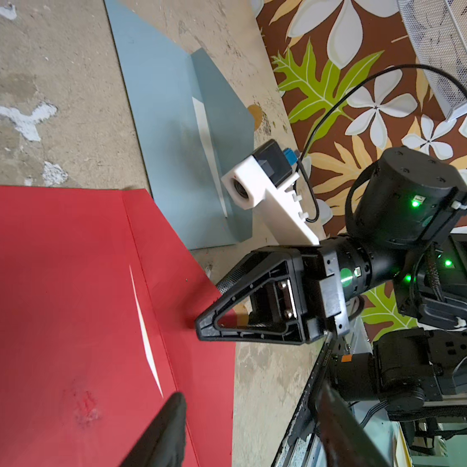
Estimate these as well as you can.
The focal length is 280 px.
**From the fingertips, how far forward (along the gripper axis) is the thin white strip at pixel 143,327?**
Approximately 88 mm.

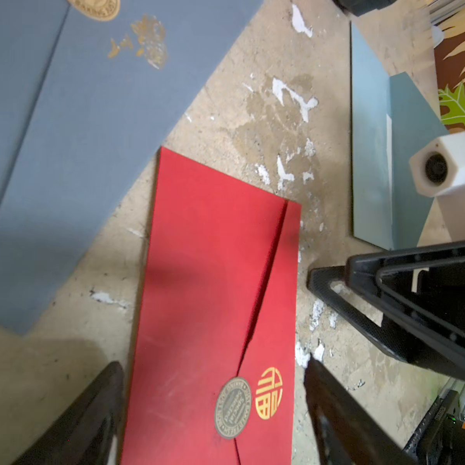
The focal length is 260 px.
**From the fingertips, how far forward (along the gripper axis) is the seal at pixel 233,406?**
Approximately 18 mm.

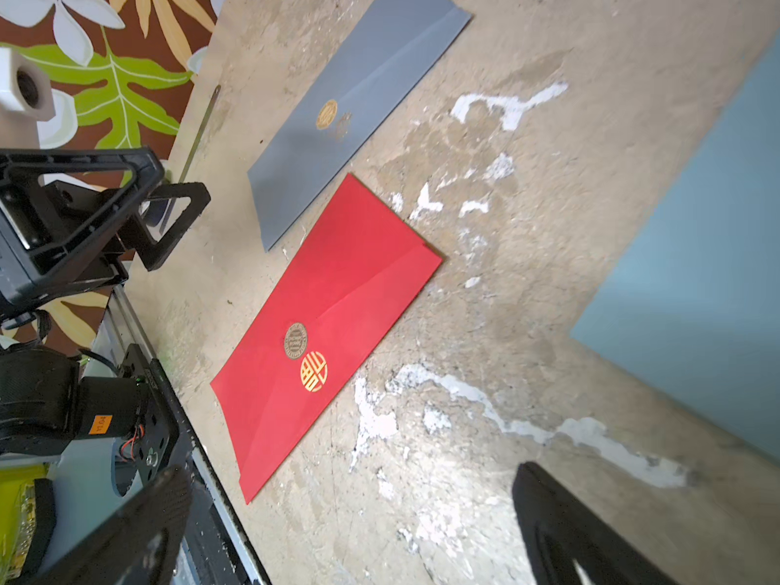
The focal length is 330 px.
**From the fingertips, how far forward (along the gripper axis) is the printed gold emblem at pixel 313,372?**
Approximately 120 mm.

